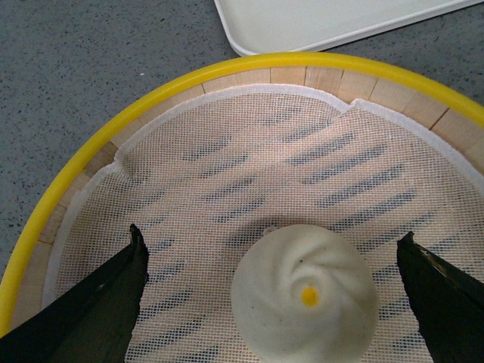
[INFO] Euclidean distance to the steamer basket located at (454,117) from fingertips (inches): 4.0
